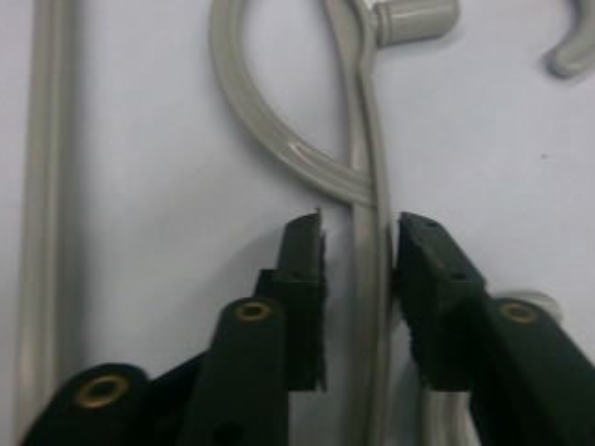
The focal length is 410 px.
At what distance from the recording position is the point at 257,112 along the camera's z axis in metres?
0.108

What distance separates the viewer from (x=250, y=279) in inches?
4.57

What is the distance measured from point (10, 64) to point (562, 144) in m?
0.195

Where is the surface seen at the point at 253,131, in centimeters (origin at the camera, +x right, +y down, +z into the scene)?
(-1.1, -2.4, 10.8)

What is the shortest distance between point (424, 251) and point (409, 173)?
5.1cm

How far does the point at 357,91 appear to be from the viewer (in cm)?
12.9

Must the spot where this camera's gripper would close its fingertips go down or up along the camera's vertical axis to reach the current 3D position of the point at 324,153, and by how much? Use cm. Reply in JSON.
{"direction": "up", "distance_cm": 2.8}

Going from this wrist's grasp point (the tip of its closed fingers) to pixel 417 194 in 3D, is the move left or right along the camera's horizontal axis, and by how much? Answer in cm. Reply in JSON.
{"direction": "right", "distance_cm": 1.9}

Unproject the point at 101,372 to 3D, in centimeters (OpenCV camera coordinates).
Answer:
(-3.0, 2.3, 6.3)

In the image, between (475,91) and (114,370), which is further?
(475,91)

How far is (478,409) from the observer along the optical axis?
66 mm

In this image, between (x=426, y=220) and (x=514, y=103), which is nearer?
(x=426, y=220)

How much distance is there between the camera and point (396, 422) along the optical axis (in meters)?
0.086

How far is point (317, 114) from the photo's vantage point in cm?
13.1

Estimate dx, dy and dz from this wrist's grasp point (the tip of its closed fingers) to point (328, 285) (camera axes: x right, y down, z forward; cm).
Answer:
(-1.0, 0.7, -1.6)

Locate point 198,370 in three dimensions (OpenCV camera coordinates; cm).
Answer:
(-1.6, 2.5, 6.8)

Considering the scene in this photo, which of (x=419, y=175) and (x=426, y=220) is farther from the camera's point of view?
(x=419, y=175)

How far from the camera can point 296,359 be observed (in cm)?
7.7

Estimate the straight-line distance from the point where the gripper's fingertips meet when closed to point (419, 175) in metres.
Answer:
0.032

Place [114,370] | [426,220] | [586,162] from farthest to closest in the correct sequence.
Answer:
[586,162] > [426,220] > [114,370]

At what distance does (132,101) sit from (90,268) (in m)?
0.059

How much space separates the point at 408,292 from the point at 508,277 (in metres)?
0.044

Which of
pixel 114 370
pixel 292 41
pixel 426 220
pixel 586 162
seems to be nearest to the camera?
pixel 114 370

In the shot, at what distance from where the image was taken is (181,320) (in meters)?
0.117

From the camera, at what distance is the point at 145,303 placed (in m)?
0.120

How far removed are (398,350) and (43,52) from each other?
0.155m

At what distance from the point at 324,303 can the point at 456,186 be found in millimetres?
58
